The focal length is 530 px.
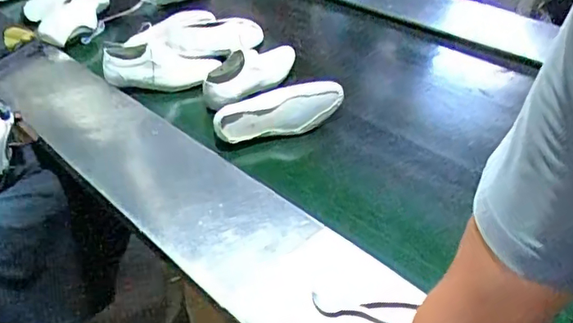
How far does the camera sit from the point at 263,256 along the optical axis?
91.5cm

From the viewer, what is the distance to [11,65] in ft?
4.589

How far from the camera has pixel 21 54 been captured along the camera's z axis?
1.388 metres

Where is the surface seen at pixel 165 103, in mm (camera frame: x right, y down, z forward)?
(-293, -140, 1279)

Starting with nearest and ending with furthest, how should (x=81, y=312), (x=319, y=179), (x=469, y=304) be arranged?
(x=469, y=304) < (x=319, y=179) < (x=81, y=312)

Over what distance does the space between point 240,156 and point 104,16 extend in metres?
1.000

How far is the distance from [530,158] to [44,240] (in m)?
1.064

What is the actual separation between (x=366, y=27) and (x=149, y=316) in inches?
40.50

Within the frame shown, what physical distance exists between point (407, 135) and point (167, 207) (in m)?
0.533

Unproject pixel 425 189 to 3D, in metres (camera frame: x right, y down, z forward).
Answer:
(0.277, 0.056, 1.051)

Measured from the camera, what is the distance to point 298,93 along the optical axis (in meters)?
1.165

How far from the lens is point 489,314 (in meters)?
0.345

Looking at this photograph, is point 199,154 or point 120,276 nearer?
point 199,154

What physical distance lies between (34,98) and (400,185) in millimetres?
1099

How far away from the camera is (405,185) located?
1063mm

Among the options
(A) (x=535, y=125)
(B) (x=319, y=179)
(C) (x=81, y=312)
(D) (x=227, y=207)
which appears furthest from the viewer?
(C) (x=81, y=312)

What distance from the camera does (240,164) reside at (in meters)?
1.150

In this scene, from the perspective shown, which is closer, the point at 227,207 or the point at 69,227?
the point at 227,207

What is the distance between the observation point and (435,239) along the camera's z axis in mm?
975

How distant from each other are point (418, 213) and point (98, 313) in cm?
80.0

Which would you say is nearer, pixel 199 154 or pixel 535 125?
pixel 535 125

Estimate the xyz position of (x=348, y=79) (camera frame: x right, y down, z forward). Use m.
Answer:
(0.187, -0.249, 1.593)

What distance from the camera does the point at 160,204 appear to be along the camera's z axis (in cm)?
98.1
